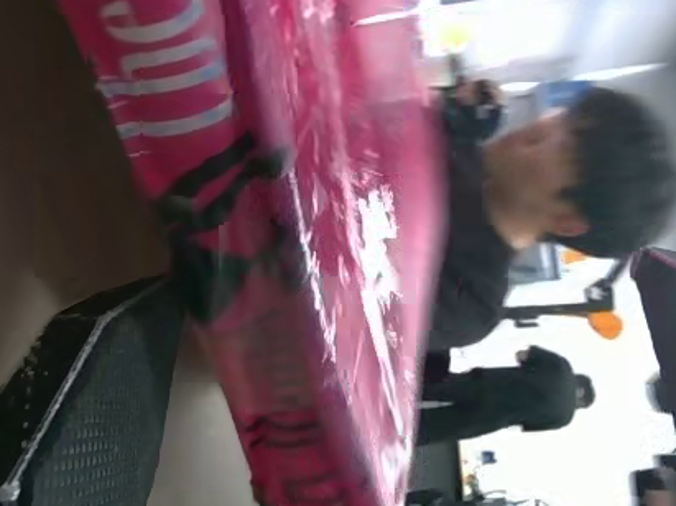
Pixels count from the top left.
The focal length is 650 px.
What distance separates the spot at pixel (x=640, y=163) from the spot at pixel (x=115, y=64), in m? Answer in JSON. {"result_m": 0.904}
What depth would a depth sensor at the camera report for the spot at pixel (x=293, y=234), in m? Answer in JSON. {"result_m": 0.088}
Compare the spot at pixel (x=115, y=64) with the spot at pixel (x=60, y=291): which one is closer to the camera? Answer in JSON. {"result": "spot at pixel (x=115, y=64)"}
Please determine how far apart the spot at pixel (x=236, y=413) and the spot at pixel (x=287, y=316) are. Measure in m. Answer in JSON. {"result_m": 0.020}
